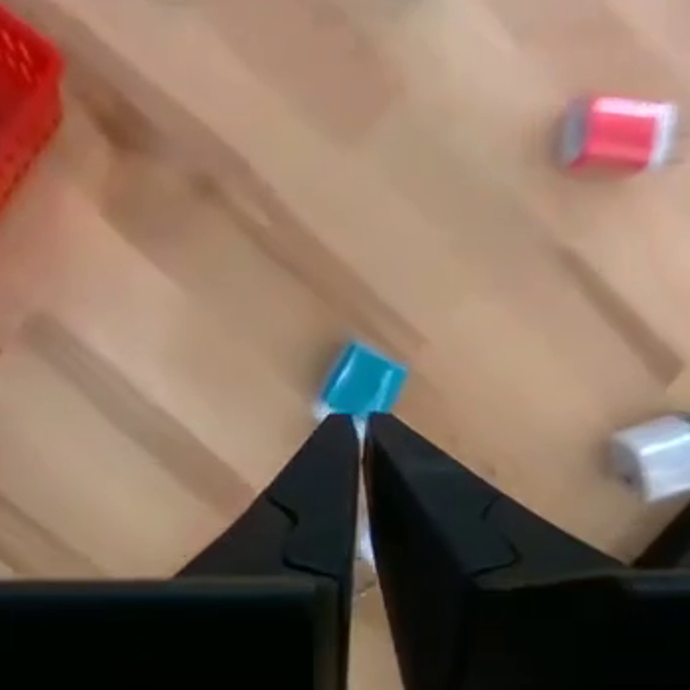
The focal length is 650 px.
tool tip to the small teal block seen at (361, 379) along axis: 0.161 m.
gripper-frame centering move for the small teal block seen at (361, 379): Right 0.012 m and down 0.060 m.
